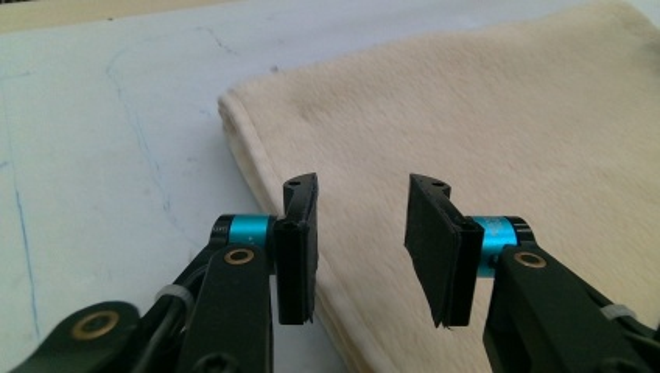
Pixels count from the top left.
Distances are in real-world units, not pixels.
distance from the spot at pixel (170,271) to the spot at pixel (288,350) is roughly 2 in
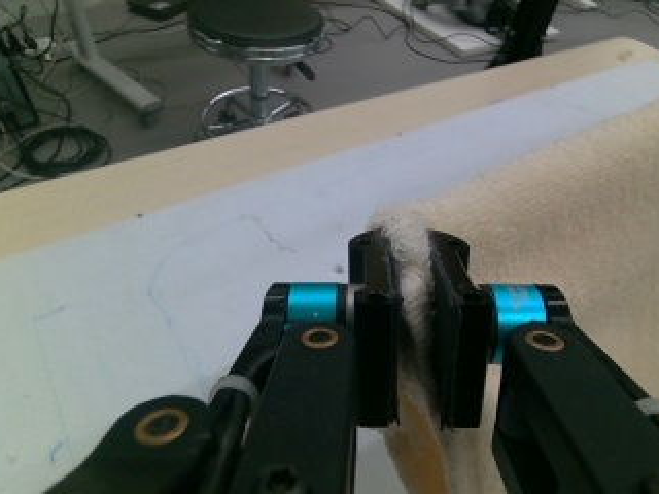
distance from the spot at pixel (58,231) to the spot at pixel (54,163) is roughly 47 in
